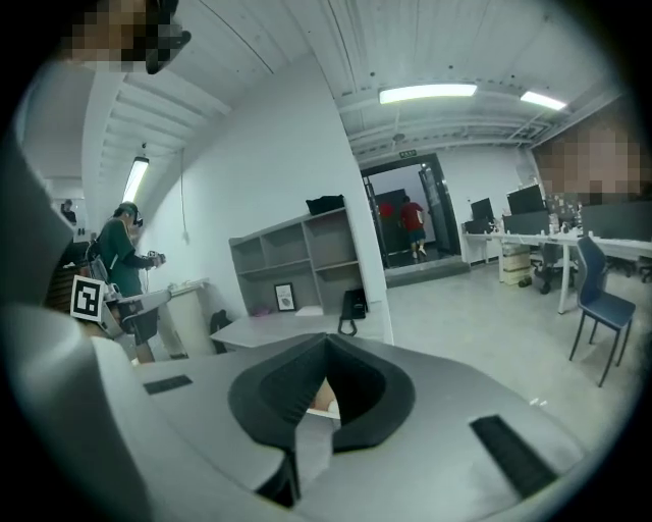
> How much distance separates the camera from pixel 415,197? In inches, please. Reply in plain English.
The distance between the lens and pixel 415,197 is 133.1 in.
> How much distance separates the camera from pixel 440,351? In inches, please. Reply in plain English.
The distance between the lens and pixel 440,351 is 42.5 in.
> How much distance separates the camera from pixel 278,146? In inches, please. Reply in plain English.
The distance between the lens and pixel 278,146 is 37.3 in.
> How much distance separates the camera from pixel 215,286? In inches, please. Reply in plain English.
The distance between the lens and pixel 215,286 is 52.4 in.
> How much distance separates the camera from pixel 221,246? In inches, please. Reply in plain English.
The distance between the lens and pixel 221,246 is 48.4 in.
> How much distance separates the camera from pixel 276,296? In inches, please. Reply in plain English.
The distance between the lens and pixel 276,296 is 42.5 in.
